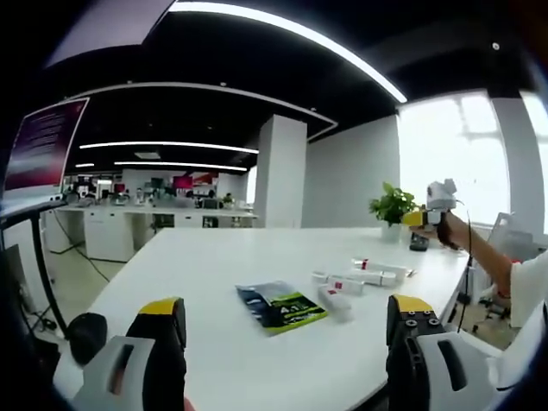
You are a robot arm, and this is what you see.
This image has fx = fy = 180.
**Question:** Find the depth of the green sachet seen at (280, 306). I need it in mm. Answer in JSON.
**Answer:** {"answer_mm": 287}

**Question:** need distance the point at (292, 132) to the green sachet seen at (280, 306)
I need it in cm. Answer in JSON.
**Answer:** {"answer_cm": 322.6}

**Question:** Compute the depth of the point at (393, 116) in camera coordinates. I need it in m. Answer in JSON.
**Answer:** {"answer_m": 2.139}

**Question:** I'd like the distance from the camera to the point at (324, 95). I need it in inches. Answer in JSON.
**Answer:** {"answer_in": 95.9}

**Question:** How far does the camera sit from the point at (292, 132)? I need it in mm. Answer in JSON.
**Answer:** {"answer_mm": 3126}

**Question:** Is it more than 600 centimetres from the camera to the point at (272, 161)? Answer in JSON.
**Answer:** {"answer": false}

